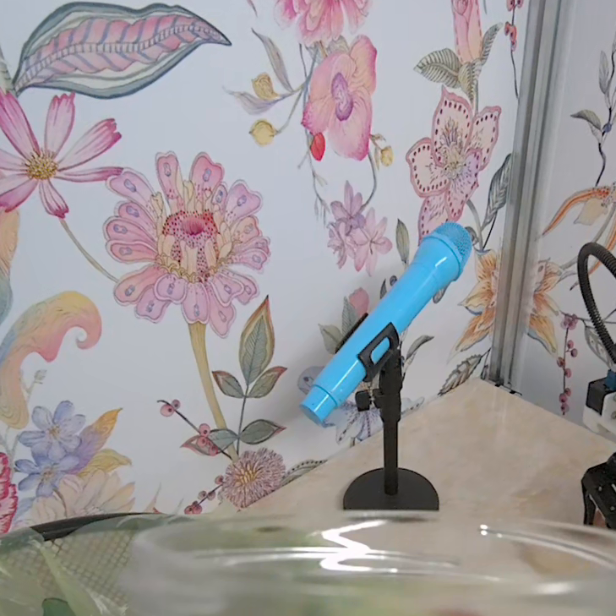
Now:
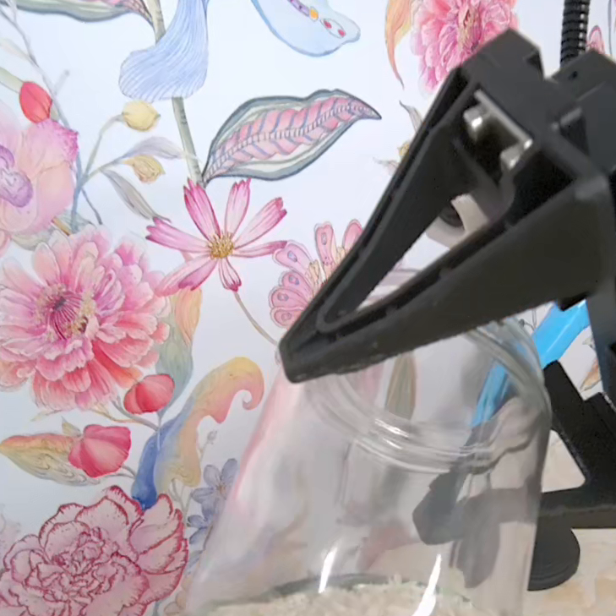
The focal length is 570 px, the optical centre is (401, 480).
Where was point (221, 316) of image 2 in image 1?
[45, 244]
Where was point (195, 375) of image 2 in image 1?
[16, 307]
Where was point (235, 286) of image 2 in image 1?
[61, 212]
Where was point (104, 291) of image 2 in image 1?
out of view
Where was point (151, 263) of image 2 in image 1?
out of view
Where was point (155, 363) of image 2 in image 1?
out of view
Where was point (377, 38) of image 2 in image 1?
out of view
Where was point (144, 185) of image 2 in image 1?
out of view
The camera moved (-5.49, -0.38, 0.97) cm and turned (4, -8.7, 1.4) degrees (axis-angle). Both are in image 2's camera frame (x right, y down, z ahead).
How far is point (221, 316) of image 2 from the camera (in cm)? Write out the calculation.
In image 1: (45, 244)
Lens distortion: small, but non-square pixels can throw off triangulation
Estimated depth ~ 45.4 cm
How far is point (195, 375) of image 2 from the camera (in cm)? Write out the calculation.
In image 1: (16, 307)
Lens distortion: small, but non-square pixels can throw off triangulation
Estimated depth ~ 45.8 cm
